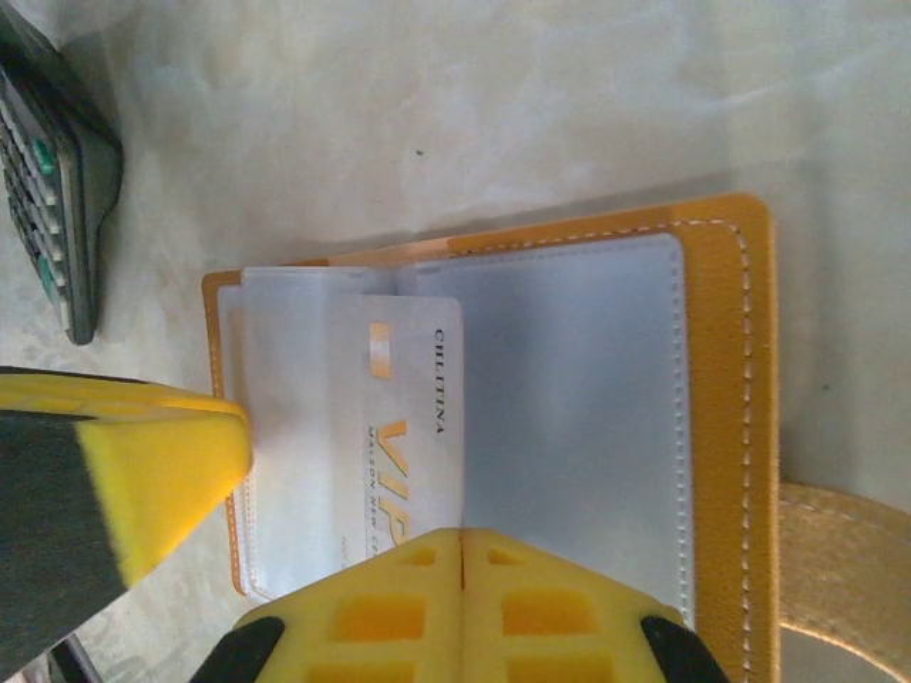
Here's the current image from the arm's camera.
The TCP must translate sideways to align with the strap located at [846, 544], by 51mm to the right.
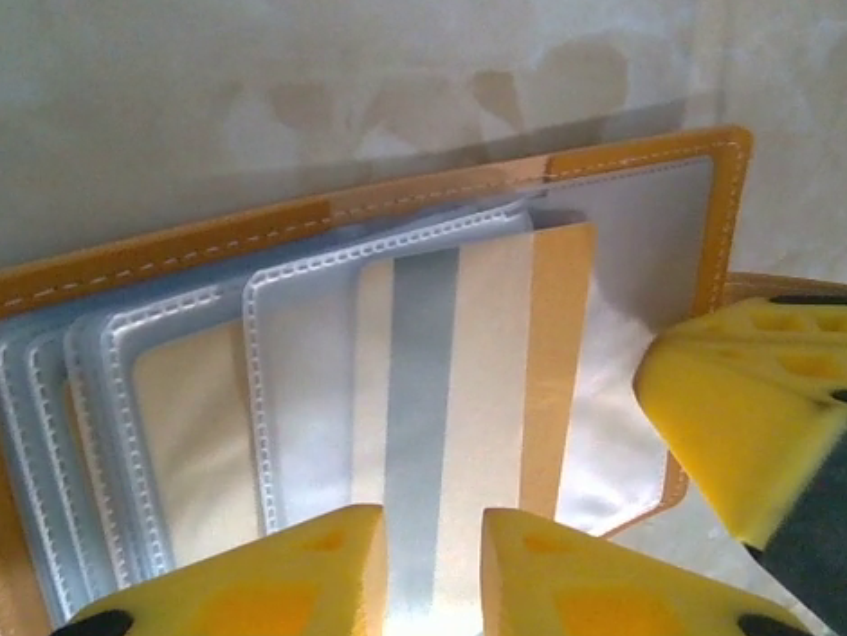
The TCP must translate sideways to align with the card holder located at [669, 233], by 51mm to the right.
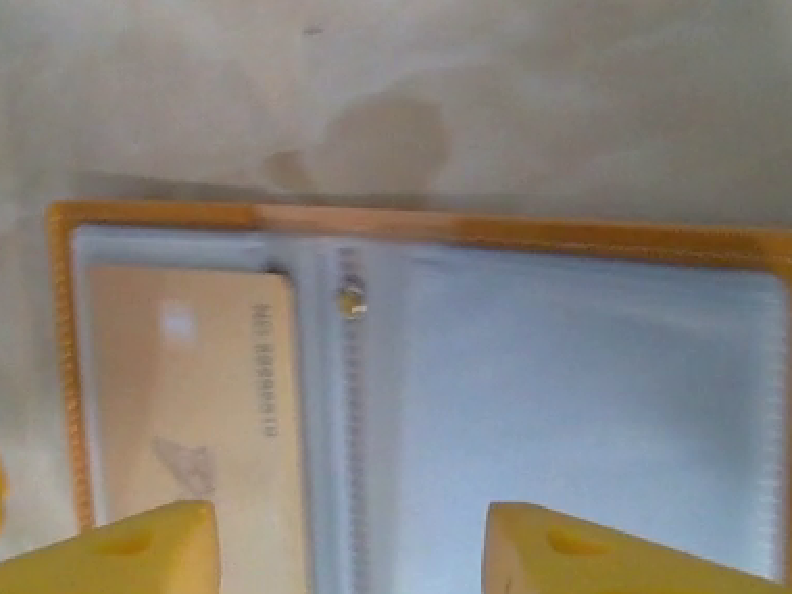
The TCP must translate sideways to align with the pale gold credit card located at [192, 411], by 31mm to the left.
